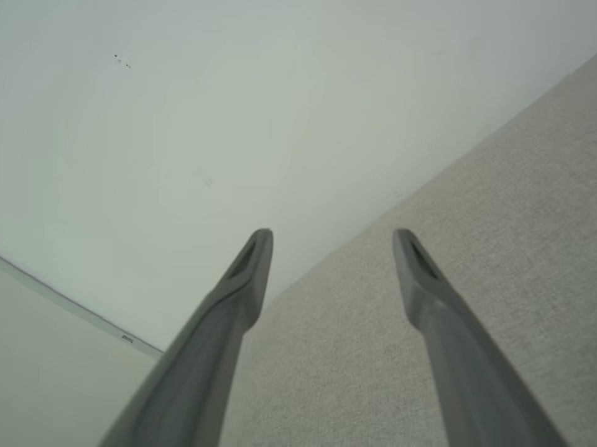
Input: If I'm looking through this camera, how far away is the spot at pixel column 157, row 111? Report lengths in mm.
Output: 626 millimeters
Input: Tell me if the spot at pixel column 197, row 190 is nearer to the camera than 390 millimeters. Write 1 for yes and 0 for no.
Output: 0
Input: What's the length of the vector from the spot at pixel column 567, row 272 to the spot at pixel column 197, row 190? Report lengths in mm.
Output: 677 millimeters
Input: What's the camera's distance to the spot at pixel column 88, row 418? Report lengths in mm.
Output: 890 millimeters
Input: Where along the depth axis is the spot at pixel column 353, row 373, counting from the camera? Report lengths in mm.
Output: 281 millimeters
